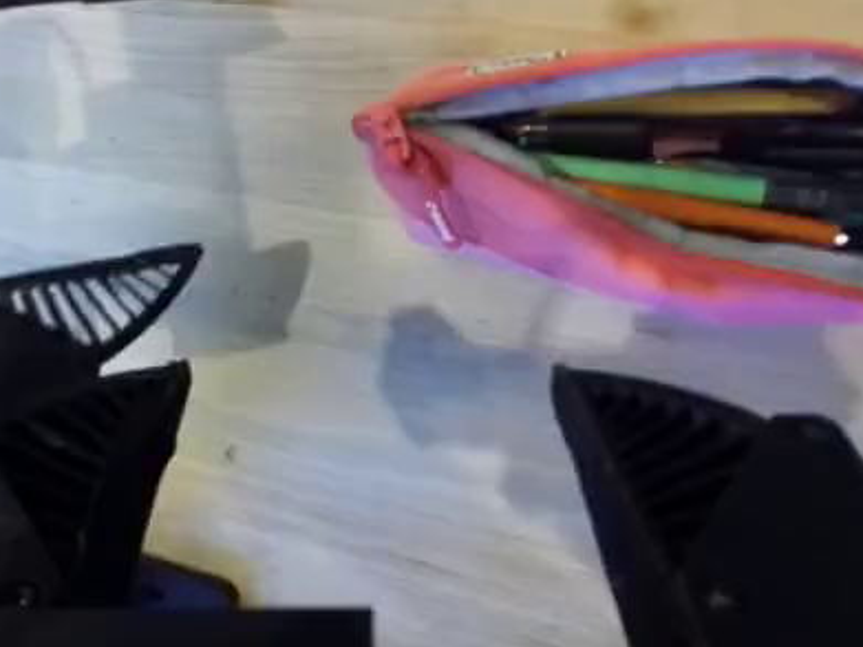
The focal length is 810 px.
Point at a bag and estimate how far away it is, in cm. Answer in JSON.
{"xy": [488, 204], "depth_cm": 28.5}
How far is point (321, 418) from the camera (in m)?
0.40
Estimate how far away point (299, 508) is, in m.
0.41
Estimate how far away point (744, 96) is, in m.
0.29
